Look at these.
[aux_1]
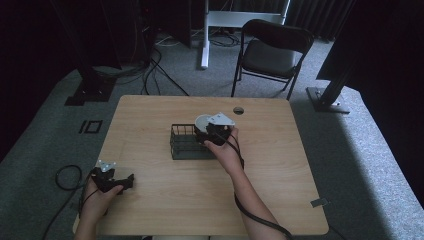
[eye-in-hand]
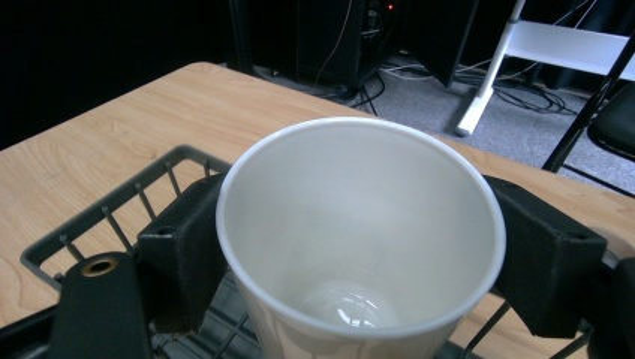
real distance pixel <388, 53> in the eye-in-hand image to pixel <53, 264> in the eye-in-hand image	182.0 centimetres
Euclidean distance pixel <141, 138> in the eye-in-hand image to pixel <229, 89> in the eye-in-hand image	14.2 centimetres
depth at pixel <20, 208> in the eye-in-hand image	28.4 centimetres
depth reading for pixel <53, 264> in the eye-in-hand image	24.5 centimetres
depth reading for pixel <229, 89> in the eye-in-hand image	45.3 centimetres
